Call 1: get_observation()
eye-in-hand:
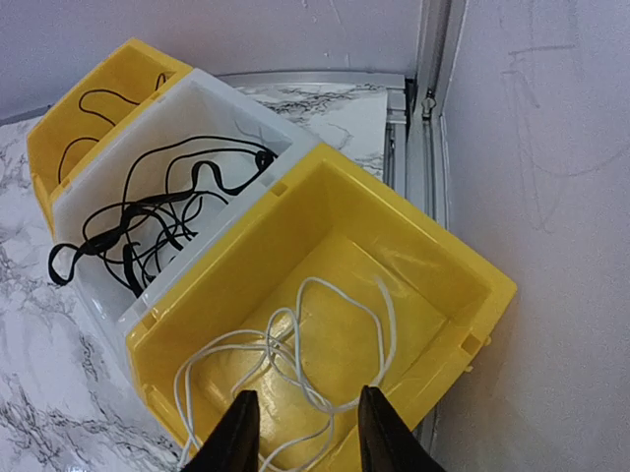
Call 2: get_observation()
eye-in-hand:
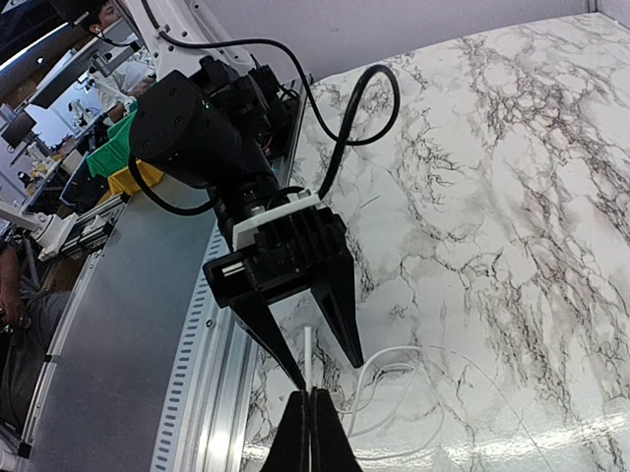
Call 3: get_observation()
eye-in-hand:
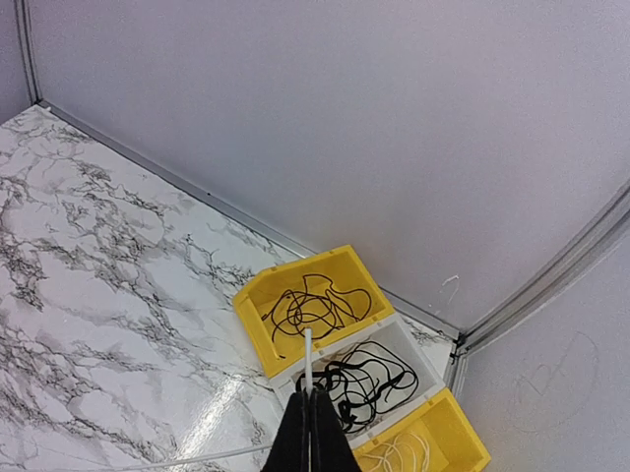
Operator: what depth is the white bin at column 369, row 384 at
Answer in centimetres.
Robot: 43.1 centimeters.
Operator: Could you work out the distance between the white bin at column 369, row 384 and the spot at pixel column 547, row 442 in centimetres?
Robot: 24.9 centimeters.
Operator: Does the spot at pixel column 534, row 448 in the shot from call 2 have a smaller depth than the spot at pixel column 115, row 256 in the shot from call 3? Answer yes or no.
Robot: Yes.
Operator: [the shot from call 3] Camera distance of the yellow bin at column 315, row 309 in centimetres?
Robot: 49.2 centimeters.
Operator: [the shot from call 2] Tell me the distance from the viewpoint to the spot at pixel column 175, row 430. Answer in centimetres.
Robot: 31.5 centimeters.
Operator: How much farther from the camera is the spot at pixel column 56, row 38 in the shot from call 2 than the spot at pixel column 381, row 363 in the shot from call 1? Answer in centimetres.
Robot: 279.7 centimeters.
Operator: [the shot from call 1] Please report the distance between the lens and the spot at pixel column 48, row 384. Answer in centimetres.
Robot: 21.6 centimeters.
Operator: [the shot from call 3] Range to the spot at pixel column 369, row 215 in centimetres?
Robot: 48.4 centimeters.
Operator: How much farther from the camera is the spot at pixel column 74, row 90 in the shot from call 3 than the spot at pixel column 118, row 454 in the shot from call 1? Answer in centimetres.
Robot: 41.6 centimeters.
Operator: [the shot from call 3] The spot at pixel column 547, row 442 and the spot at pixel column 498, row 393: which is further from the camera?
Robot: The spot at pixel column 498, row 393.
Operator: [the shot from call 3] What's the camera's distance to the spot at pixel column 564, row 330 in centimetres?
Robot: 32.7 centimeters.
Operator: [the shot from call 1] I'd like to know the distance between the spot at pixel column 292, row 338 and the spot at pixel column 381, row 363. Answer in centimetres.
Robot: 5.8 centimeters.
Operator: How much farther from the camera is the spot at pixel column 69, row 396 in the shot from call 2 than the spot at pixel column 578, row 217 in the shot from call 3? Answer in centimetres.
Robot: 10.2 centimeters.
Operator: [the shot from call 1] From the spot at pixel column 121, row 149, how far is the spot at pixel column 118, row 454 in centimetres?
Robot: 22.2 centimeters.
